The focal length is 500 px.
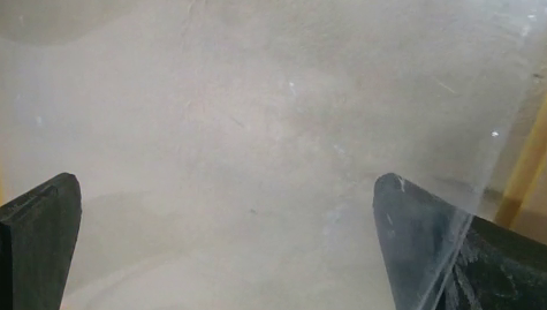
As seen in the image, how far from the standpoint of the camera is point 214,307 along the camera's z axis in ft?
0.82

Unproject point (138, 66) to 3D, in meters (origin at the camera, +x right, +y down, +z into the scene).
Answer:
(-0.060, -0.039, 0.216)

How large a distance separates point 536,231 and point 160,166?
0.15m

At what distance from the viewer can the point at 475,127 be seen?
0.15 m

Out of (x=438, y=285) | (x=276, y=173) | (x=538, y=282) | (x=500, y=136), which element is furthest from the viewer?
(x=276, y=173)

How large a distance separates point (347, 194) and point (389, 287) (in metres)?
0.04

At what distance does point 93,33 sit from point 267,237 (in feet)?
0.40

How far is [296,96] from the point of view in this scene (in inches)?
6.92

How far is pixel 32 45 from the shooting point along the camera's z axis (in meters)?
0.26

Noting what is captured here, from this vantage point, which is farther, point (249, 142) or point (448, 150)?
point (249, 142)

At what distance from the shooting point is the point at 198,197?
225 mm

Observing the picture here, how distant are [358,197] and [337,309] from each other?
0.05 metres

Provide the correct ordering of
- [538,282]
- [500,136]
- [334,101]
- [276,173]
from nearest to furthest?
[538,282] < [500,136] < [334,101] < [276,173]

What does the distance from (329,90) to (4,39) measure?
0.21 metres

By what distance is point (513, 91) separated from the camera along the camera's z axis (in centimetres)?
13.7

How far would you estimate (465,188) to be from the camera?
0.508 feet

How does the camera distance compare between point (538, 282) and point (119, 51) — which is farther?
point (119, 51)

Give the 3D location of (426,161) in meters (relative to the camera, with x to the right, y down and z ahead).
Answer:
(0.047, 0.002, 0.159)

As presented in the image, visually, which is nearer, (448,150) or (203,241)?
(448,150)

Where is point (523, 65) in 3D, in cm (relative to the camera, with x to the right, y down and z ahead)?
(6.4, -2.3, 13.3)

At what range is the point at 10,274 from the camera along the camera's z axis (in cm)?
9.8

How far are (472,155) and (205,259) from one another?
13.7 centimetres

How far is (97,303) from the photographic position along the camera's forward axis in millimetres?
323
